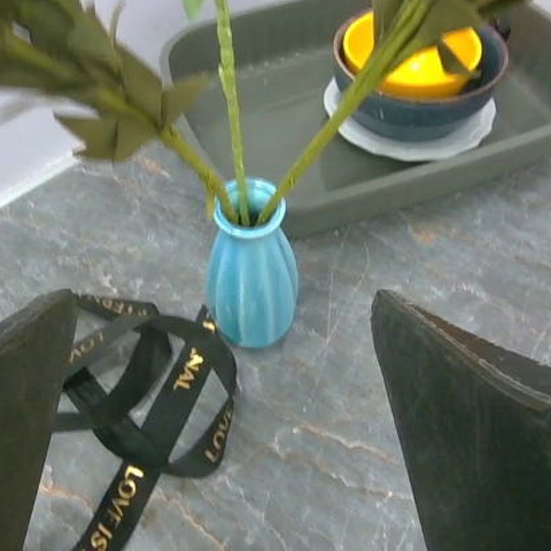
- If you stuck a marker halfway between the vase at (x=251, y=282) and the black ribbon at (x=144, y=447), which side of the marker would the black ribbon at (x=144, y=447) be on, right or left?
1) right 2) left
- 2
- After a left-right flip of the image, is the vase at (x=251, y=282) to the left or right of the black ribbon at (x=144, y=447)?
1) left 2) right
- 1
